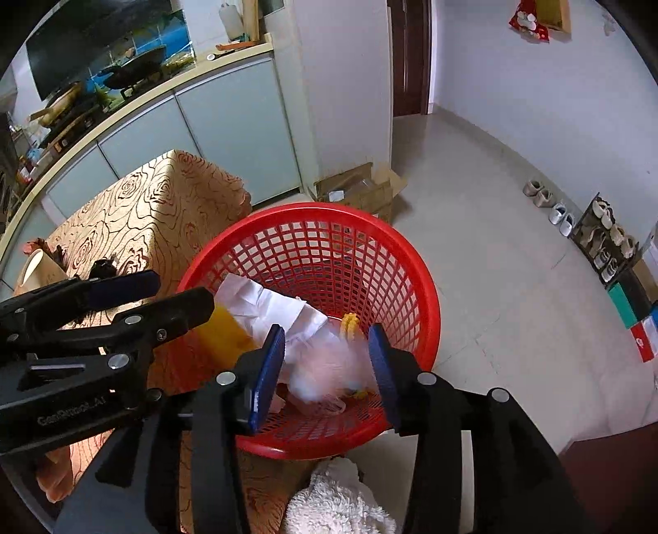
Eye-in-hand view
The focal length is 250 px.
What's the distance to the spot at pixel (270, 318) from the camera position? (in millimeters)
About 247mm.

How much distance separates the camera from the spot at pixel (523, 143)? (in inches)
About 44.2in.

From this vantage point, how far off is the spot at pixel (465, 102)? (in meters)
About 1.389m.

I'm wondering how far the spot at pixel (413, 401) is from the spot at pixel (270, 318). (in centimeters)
About 19.5cm.

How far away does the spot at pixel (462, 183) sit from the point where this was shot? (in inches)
About 47.2in.

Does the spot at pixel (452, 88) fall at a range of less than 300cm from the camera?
Yes.

